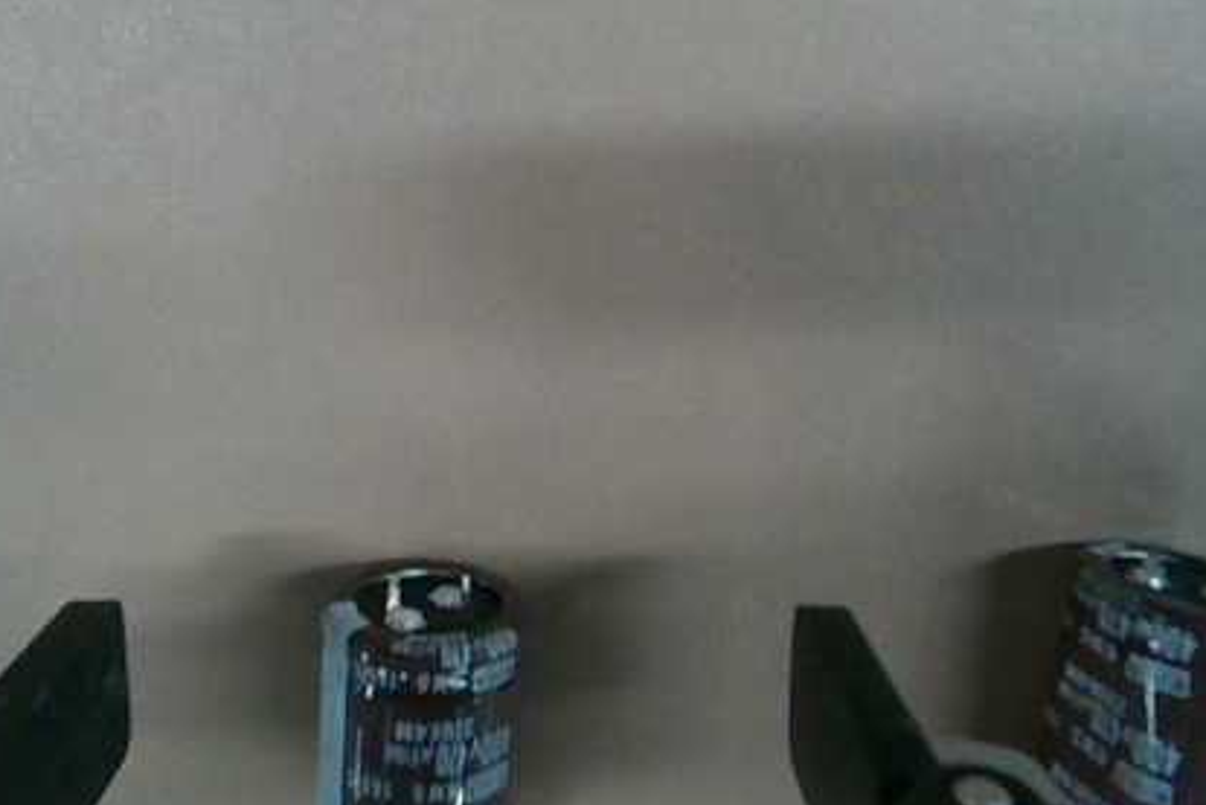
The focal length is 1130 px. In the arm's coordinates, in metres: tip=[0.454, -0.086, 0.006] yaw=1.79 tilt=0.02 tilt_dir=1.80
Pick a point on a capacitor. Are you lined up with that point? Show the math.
Capacitor: pixel (419, 696)
Where the gripper would land: (458, 667)
Error right in the picture ~ -0.005 m
Error up in the picture ~ 0.002 m
Picture right, in the arm's axes = (cos(yaw), sin(yaw)) = (cos(1.79), sin(1.79)) = (-0.217, 0.976)
Picture up, in the arm's axes = (-sin(yaw), cos(yaw)) = (-0.976, -0.217)
Move = error right * picture right + error up * picture up = -0.005 * (-0.217, 0.976) + 0.002 * (-0.976, -0.217) = (-0.001, -0.005) m
Goal = tip + move = (0.454, -0.086) + (-0.001, -0.005) = (0.453, -0.091) m
Distance to move = sqrt((-0.001)**2 + (-0.005)**2) = 0.005 m
Lined up (within 0.02 m)? 0.005 < 0.02, so yes
